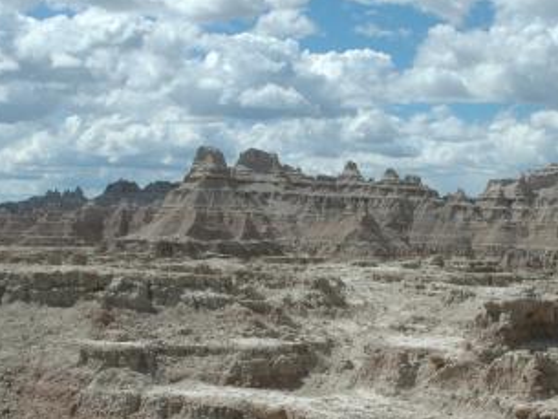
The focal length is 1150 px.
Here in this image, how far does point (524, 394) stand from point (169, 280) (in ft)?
76.7

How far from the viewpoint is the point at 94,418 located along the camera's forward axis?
124 feet

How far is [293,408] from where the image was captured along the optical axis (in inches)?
1317

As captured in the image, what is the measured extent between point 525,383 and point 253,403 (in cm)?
862

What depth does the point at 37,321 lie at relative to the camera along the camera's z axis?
157 ft

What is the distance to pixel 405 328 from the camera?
150ft

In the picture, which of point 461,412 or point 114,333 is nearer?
point 461,412

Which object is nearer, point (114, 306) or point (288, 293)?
point (114, 306)

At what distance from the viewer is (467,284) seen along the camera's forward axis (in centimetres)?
6539

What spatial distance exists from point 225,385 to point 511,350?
1097cm

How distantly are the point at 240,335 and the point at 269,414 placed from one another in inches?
464

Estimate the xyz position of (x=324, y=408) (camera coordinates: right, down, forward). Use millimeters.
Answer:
(1352, 5903, 33658)

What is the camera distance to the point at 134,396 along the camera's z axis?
3747 cm

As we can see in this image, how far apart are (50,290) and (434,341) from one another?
18869mm

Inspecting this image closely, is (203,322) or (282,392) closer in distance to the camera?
(282,392)

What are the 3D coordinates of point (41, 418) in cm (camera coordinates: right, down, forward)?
(-822, 722, 3963)

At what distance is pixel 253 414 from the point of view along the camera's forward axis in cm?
3413

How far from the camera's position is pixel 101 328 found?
148 ft

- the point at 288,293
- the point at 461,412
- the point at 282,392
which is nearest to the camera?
the point at 461,412

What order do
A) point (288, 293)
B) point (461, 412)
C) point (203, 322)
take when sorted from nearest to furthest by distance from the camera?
1. point (461, 412)
2. point (203, 322)
3. point (288, 293)

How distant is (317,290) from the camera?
58234 mm

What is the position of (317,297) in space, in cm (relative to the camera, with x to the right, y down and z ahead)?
(190, 435, 5647)

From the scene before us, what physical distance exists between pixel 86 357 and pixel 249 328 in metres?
7.68
